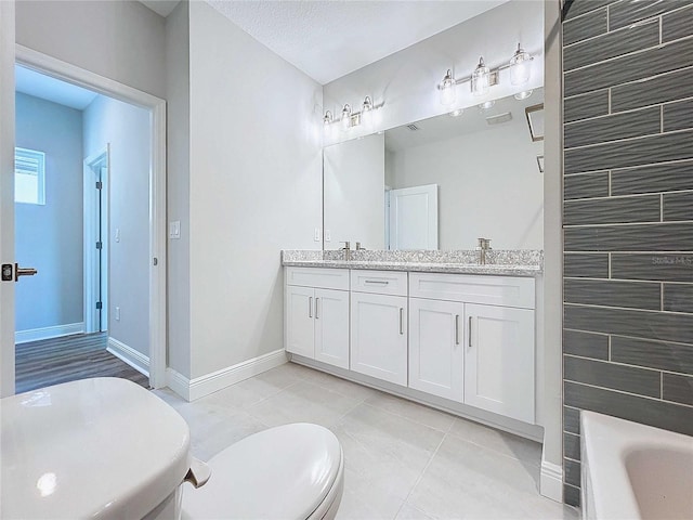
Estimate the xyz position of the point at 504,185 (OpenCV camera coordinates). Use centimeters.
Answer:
(102, -48, 201)

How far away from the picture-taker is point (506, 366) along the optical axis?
157 centimetres

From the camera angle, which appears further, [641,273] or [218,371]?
[218,371]

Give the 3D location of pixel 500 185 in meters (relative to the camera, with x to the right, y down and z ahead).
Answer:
(1.00, -0.48, 2.03)

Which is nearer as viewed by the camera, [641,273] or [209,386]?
[641,273]

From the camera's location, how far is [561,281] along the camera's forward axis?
120 cm

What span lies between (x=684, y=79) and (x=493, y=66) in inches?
49.5

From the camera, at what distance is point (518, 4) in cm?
195

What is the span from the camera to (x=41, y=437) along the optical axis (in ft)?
1.56

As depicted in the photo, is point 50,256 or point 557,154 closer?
point 557,154

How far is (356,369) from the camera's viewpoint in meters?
2.18

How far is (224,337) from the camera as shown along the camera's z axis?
2195mm

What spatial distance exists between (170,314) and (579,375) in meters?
2.29

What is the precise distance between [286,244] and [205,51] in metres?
1.43

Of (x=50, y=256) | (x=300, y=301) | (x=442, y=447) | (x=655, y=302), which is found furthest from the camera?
(x=50, y=256)

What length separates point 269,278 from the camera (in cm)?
252

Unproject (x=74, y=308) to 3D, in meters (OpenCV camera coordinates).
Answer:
(-3.17, 0.56, 3.63)

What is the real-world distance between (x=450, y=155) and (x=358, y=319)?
1.34 m

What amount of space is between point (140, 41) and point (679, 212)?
2924 millimetres

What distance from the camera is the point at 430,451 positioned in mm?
1503

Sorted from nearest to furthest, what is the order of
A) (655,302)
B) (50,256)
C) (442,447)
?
(655,302), (442,447), (50,256)

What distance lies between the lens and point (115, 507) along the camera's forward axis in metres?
0.38

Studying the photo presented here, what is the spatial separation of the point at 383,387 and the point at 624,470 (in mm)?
1449
